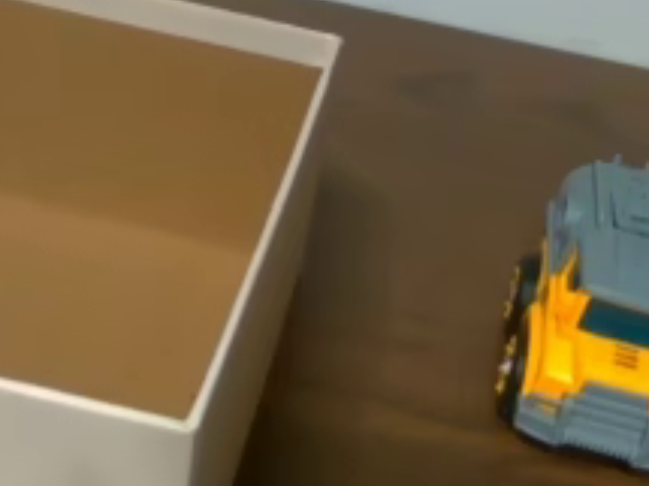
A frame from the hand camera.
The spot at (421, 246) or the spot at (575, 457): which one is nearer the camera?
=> The spot at (575, 457)
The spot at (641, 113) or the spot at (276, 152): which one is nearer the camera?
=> The spot at (276, 152)
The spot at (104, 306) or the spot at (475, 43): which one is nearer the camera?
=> The spot at (104, 306)
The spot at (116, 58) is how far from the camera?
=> 0.352 metres
